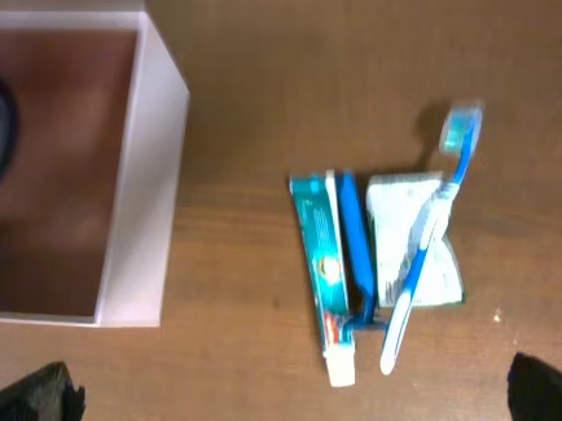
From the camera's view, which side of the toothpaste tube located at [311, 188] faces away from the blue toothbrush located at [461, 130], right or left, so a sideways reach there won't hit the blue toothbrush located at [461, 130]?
left
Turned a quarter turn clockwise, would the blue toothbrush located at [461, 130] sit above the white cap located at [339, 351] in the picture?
no
